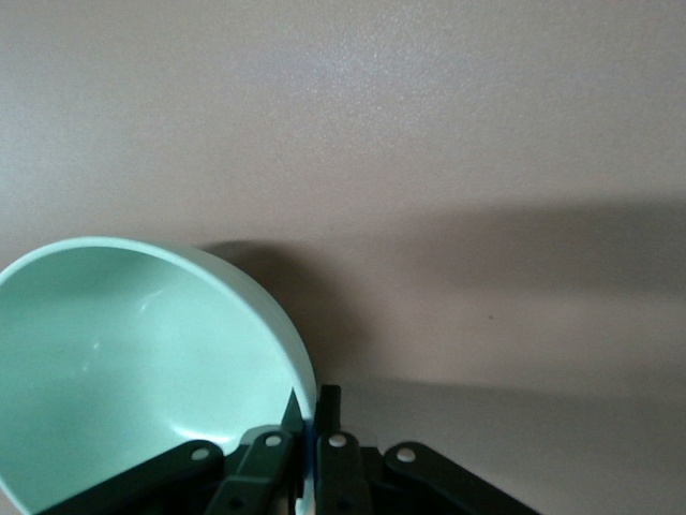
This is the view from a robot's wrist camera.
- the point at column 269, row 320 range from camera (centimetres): 12.5
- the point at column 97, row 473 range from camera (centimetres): 16.3
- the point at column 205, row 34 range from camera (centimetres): 16.5
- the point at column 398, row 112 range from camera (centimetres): 15.0
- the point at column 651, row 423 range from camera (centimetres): 14.8
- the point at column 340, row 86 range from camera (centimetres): 15.4
